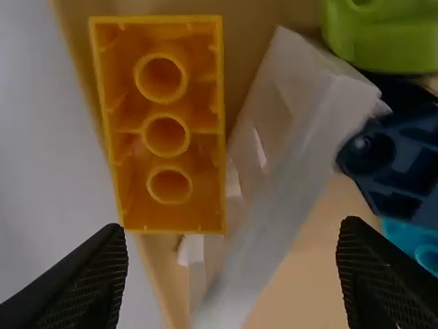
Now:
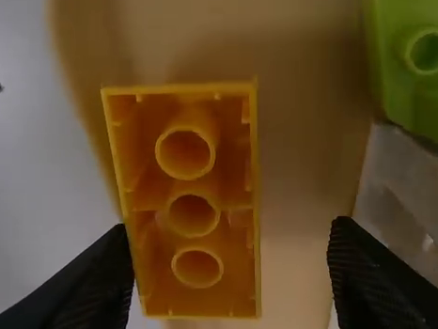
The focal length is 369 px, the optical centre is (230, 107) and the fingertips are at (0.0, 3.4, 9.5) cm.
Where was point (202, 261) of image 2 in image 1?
[175, 183]
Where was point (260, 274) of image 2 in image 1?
[225, 190]
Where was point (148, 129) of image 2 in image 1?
[129, 60]
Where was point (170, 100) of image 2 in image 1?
[149, 36]
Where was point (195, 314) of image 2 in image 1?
[167, 229]
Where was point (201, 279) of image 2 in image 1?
[173, 196]
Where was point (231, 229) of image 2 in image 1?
[201, 157]
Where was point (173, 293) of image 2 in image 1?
[148, 210]
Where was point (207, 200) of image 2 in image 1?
[179, 122]
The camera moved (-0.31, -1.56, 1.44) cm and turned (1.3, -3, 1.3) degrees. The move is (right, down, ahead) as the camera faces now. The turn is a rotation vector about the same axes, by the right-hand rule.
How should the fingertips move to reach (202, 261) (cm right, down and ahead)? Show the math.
Same point in image 1: (175, 183)
Lens distortion: small
Without the rotation = (175, 183) rotated by (-1.3, 3, -1.3) degrees = (196, 192)
Parallax in y = 192 - 261 = -69 px
Pixels from centre = 192 - 107 = 85 px
Depth = (focal length · move down - pixels from centre · move ahead) / parallax = (369 · (-1.56) - 85 · 1.44) / (-69) = (-575.64 - 122.4) / (-69) = -698.04 / (-69) = 10.1 cm
Right of the camera = (x - centre x) · depth / focal length = (202 - 230) · 10.1 / 369 = -0.8 cm
Down from the camera = (y - centre y) · depth / focal length = (261 - 107) · 10.1 / 369 = 4.2 cm
Offset = (right, down, depth) - fingertips = (-0.8, 4.2, 10.1) - (0.0, 3.4, 9.5) = (-0.8, 0.8, 0.6) cm
If I closed now, would that point be between the fingertips? yes
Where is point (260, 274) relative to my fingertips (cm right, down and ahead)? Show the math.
Same point in image 1: (225, 190)
Lens distortion: small
Without the rotation = (225, 190) rotated by (-1.3, 3, -1.3) degrees = (246, 199)
Parallax in y = 199 - 274 = -75 px
Pixels from centre = 199 - 107 = 92 px
Depth = (focal length · move down - pixels from centre · move ahead) / parallax = (369 · (-1.56) - 92 · 1.44) / (-75) = (-575.64 - 132.48) / (-75) = -708.12 / (-75) = 9.4 cm
Right of the camera = (x - centre x) · depth / focal length = (260 - 230) · 9.4 / 369 = 0.8 cm
Down from the camera = (y - centre y) · depth / focal length = (274 - 107) · 9.4 / 369 = 4.3 cm
Offset = (right, down, depth) - fingertips = (0.8, 4.3, 9.4) - (0.0, 3.4, 9.5) = (0.8, 0.9, -0.1) cm
If I closed now, would that point be between the fingertips? yes
